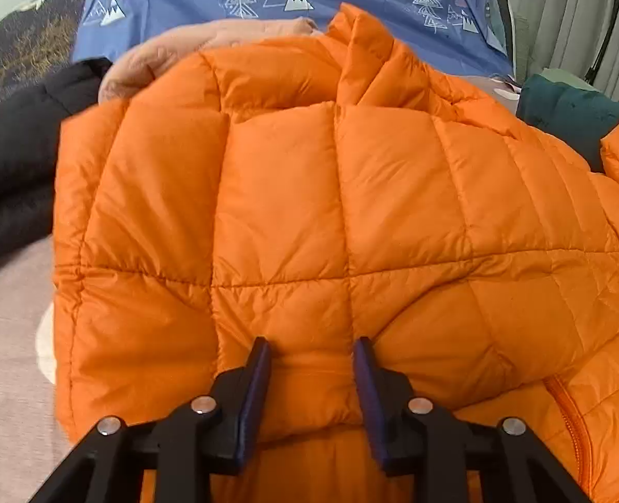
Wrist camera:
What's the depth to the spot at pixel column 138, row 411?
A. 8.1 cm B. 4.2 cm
A
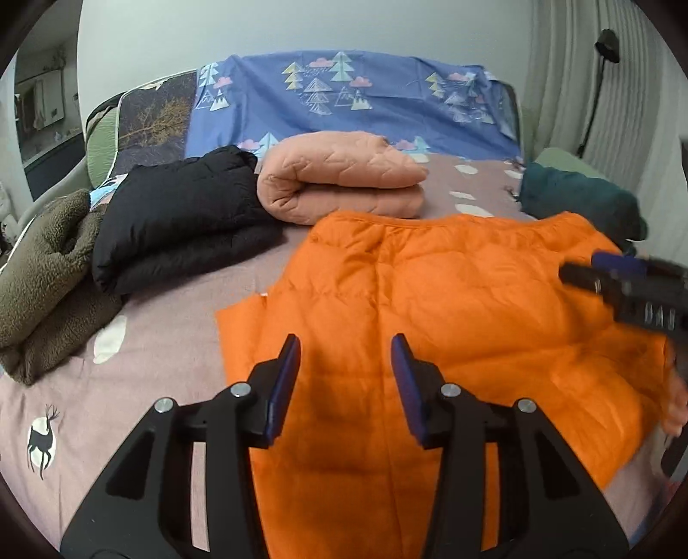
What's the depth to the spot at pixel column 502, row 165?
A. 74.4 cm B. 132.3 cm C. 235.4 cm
A
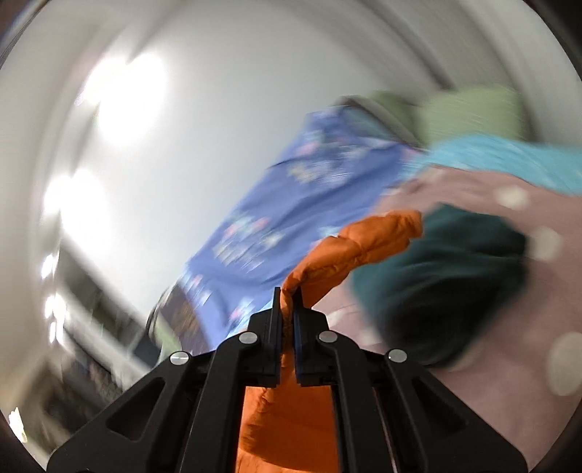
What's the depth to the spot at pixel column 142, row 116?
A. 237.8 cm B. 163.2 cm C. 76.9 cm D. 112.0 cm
D
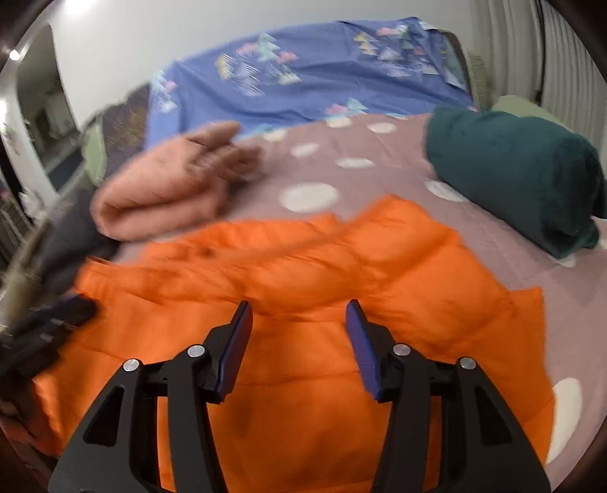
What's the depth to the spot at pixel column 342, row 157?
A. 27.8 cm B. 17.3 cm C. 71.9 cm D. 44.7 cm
D
